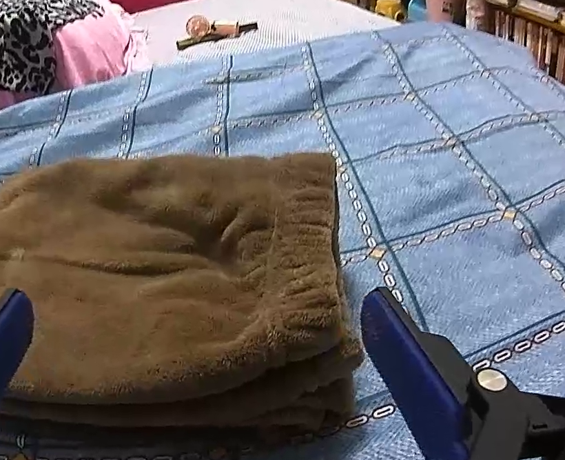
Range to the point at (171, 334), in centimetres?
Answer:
roughly 20.2cm
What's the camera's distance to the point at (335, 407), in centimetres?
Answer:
roughly 21.7cm
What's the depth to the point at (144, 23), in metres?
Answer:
roughly 1.994m
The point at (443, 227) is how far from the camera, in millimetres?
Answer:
roughly 343mm
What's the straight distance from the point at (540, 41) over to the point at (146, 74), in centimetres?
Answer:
roughly 218.2cm
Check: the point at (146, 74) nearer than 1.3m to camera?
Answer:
yep
